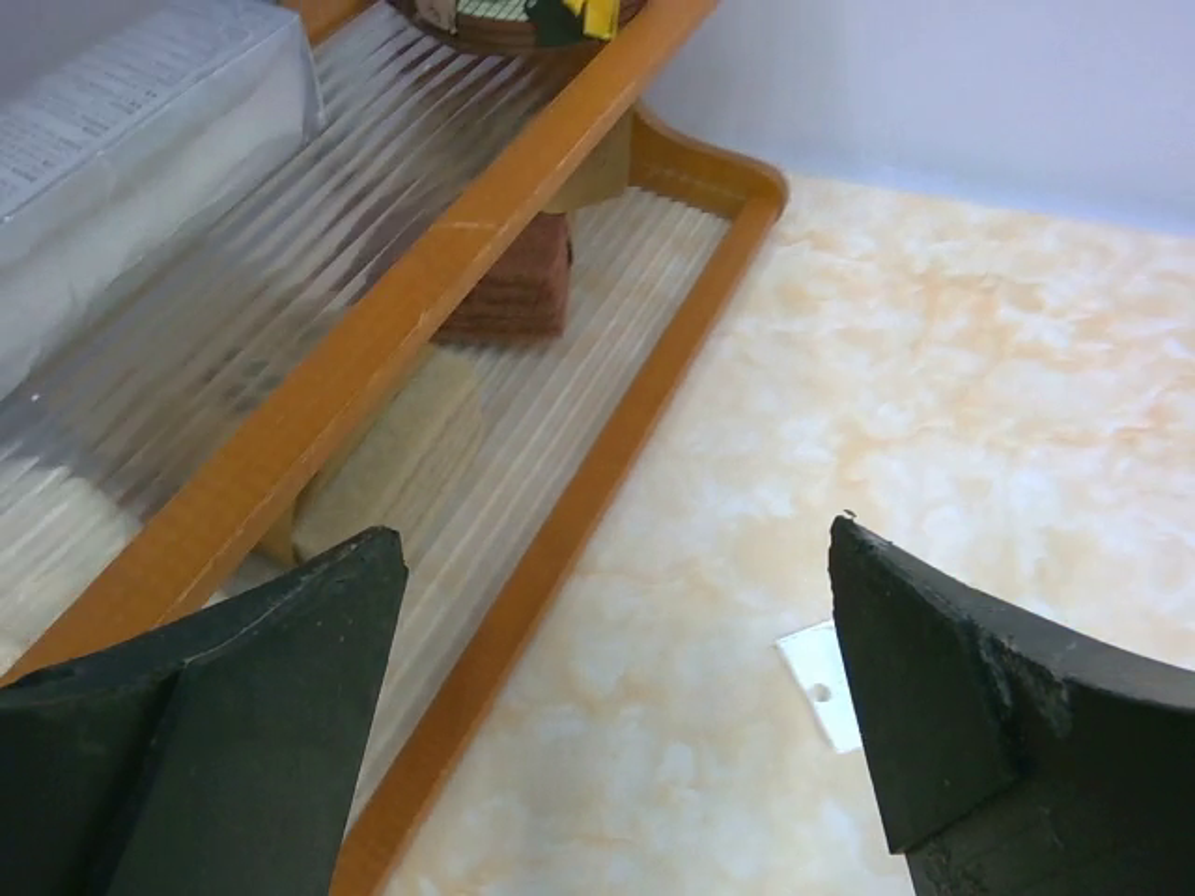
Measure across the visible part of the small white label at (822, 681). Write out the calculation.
Actual size ≈ 5.1 cm
Opposite edges: (803, 629), (847, 750)
Size in the image = √((847 − 803)² + (750 − 629)²) = 129 px
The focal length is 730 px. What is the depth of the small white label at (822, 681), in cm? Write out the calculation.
Depth = focal length × actual size / size in the image = 730 × 5.1 / 129 = 28.9 cm
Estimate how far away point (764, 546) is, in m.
0.34
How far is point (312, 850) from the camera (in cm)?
10.6
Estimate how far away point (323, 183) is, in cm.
29.2
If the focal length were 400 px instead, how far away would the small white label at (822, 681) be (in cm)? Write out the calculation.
Depth = focal length × actual size / size in the image = 400 × 5.1 / 129 = 15.8 cm
